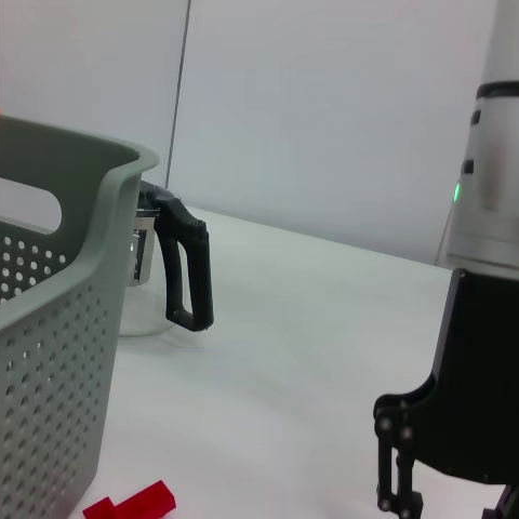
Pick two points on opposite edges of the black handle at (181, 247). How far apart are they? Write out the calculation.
Real size ≈ 11.1 cm
Edge pixels: (172, 195), (197, 330)
Size in the image = √((197 - 172)² + (330 - 195)²) = 137 px
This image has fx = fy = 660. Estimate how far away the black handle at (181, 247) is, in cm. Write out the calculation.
Depth = focal length × real size / size in the image = 660 × 11.1 / 137 = 53.5 cm
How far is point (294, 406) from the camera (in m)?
0.495
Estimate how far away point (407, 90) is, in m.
0.813
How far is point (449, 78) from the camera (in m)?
0.793
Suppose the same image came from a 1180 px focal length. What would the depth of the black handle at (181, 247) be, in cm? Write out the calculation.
Depth = focal length × real size / size in the image = 1180 × 11.1 / 137 = 95.6 cm
